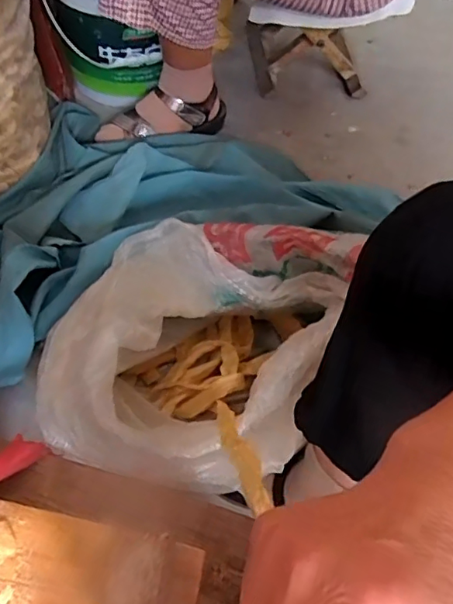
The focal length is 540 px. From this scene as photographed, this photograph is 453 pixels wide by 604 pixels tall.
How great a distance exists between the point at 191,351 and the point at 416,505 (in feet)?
1.691

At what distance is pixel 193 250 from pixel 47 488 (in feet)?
1.295

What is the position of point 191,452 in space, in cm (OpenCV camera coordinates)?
(-3.2, 13.3, 48.4)

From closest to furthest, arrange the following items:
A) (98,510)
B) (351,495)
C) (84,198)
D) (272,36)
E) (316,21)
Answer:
(351,495)
(98,510)
(84,198)
(316,21)
(272,36)

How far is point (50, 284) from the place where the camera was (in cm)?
66.3

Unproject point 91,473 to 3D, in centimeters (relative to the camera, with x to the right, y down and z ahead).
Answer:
(-7.8, 9.8, 31.4)

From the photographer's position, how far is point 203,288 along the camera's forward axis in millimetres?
670

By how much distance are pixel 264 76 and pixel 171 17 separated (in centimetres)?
35.5

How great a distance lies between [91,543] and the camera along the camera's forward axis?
27.1 cm

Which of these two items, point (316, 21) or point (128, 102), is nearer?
point (316, 21)

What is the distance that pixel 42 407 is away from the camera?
525 millimetres

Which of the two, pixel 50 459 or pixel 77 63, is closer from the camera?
pixel 50 459

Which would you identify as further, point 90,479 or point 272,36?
point 272,36

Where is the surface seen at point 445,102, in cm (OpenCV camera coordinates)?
(43.3, -39.5, 105.9)

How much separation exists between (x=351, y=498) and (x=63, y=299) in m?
0.502

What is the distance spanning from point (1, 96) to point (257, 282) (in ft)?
1.348

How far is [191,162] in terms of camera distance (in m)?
0.837

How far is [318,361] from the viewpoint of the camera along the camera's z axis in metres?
0.563

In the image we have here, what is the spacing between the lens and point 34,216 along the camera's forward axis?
0.733m

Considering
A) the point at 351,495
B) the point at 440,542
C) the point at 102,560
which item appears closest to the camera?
the point at 440,542

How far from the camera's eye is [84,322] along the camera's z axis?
1.855 feet

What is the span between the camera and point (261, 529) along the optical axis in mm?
213

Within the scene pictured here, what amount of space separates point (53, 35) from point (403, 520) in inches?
35.80
